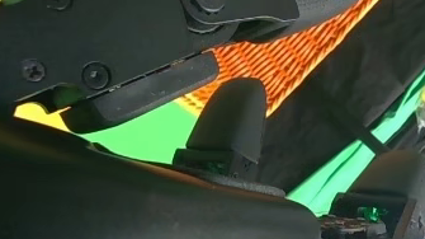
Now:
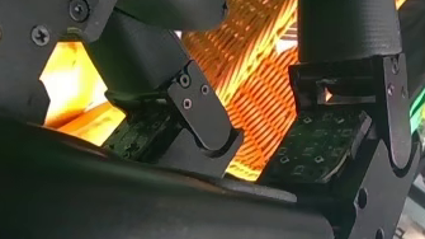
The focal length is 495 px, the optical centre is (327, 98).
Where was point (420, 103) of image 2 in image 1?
[420, 85]
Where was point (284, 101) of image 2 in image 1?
[275, 59]
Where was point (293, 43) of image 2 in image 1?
hidden
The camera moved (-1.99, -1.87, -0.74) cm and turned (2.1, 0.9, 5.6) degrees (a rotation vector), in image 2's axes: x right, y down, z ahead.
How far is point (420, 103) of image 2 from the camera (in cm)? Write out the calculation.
Same point in image 1: (420, 85)
Lens distortion: small
With the camera's turn undone = (420, 85) rotated by (-2.1, -0.9, -5.6) degrees = (411, 95)
Shift in x = 411 − 420 = -9 px, too small to triangulate
Estimated depth ≈ 99.2 cm
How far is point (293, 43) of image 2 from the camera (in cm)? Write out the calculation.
Same point in image 1: hidden, so can't triangulate
Estimated depth ≈ 54.0 cm
